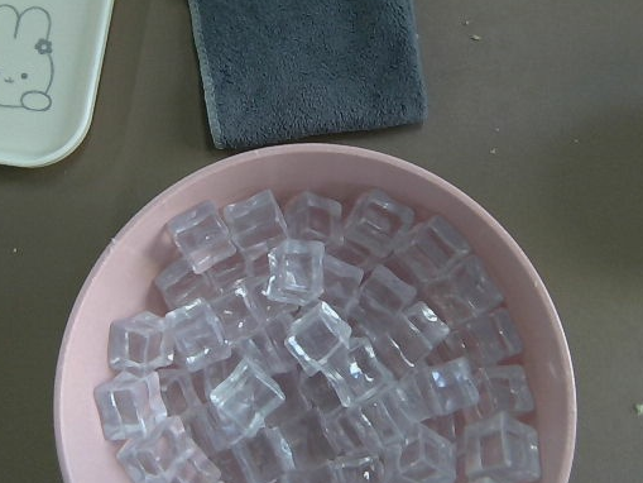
I'd like to know the distance between the point at x=308, y=286 and the point at x=168, y=129. Answer in cm. Leave out the unit.
13.9
Which is nearer to us in this shot, the point at x=135, y=87 or the point at x=469, y=214?
point at x=469, y=214
Tell me the distance between the camera and the point at x=66, y=135. Answer in cm. Leave out the unit.
33.8
